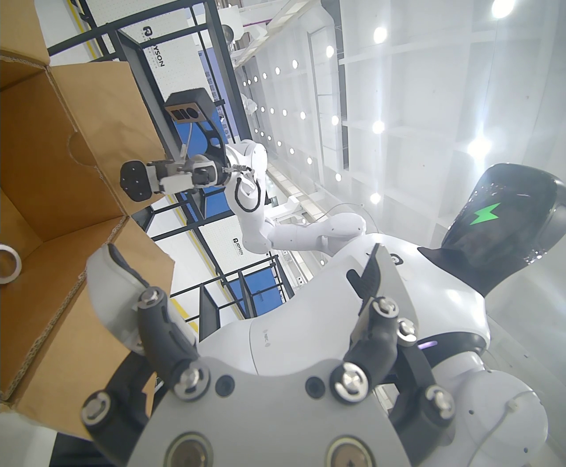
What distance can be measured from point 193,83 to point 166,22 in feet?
2.00

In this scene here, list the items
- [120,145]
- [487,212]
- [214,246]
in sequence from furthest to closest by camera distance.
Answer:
[214,246] > [487,212] > [120,145]

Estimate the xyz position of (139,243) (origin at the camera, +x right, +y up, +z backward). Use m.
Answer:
(-0.215, -0.009, -0.341)

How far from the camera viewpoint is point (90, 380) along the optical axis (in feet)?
0.54

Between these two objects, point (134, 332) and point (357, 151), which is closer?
point (134, 332)

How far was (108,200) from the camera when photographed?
33.7 cm

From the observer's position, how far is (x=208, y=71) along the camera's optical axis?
7.758 feet

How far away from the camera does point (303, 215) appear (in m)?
6.36

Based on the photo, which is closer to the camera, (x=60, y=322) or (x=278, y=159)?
(x=60, y=322)

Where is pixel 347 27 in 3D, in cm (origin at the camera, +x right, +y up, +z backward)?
(144.1, 393.1, -370.6)

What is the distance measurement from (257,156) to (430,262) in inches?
15.80

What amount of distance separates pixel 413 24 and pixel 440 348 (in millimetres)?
4460

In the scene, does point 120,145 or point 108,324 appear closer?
point 108,324

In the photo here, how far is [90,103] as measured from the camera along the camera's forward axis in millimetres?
294

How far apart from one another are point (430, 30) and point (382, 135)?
5.638 ft

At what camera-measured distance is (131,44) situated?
29.57 inches

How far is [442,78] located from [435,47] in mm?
438

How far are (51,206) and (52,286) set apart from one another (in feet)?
0.60

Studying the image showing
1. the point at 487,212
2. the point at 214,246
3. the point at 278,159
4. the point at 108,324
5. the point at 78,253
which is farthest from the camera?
the point at 278,159

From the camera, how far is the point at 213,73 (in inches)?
93.53

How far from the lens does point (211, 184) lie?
35.3 centimetres

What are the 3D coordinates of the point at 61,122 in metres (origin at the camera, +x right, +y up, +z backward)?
(-0.294, 0.161, -0.273)

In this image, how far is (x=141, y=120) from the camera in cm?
36.4
